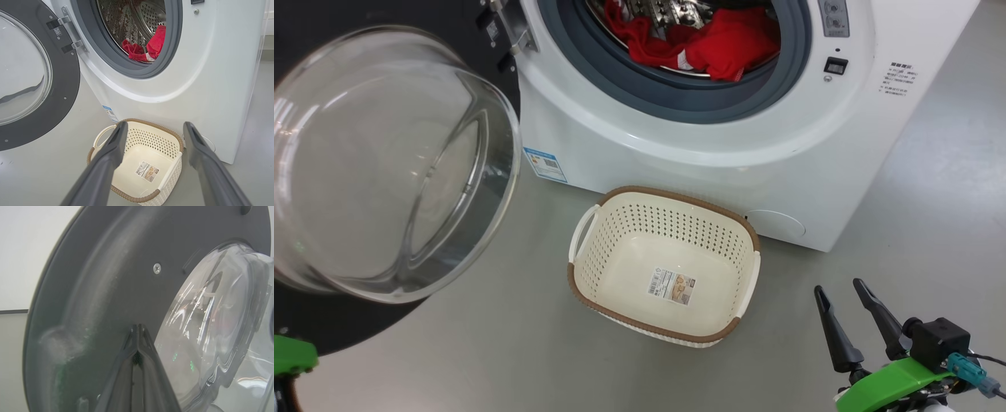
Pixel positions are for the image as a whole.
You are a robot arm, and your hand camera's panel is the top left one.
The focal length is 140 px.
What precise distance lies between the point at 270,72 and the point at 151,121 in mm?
718

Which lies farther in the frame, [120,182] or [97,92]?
[97,92]

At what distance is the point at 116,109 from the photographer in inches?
25.43

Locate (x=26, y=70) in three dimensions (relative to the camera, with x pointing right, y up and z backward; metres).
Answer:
(-0.319, 0.093, -0.426)

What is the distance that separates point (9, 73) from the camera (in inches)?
16.11

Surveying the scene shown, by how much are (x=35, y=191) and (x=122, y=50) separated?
668 mm

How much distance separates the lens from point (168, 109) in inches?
16.23

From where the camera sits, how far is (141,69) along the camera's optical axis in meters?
0.402

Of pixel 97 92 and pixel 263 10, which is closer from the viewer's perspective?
pixel 263 10

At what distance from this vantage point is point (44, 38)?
0.420 meters

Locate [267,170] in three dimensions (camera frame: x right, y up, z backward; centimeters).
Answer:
(39.0, -20.3, -36.8)

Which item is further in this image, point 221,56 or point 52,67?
point 52,67

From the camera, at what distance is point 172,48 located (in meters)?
0.296

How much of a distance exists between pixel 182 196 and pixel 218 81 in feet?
1.162

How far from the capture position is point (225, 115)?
30.0 cm

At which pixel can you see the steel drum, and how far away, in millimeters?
(128, 20), 585 millimeters

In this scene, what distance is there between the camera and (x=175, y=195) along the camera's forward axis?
409 millimetres

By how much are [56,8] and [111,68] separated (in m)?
0.235
